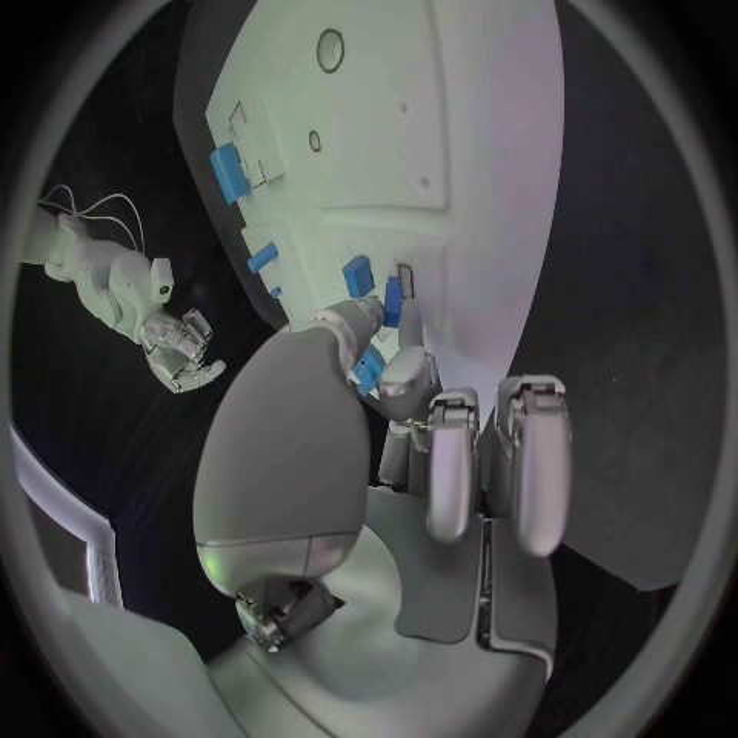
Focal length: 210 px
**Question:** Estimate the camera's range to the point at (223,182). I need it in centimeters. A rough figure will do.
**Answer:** about 18 centimeters

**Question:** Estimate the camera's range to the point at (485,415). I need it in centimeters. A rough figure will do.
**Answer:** about 17 centimeters

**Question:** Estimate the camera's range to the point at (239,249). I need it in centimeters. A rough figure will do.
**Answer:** about 39 centimeters

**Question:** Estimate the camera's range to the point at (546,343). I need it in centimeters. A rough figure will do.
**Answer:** about 10 centimeters

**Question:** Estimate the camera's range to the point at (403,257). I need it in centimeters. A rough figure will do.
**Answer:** about 13 centimeters

